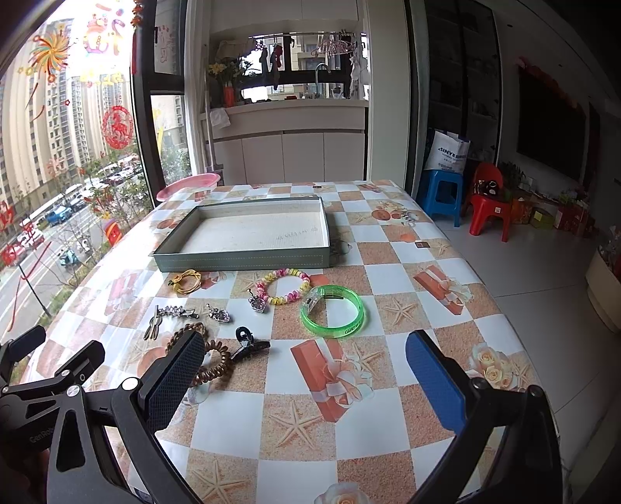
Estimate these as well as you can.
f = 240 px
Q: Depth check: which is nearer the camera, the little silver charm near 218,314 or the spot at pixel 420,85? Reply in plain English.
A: The closer one is the little silver charm near 218,314.
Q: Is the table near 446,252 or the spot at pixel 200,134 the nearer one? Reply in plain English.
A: The table near 446,252, I think.
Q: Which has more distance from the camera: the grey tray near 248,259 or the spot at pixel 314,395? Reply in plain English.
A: The more distant is the grey tray near 248,259.
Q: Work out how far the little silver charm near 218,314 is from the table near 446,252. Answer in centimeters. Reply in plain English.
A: 37.7 cm or so.
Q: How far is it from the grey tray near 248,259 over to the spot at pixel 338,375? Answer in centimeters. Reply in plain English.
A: Somewhere around 20.8 cm.
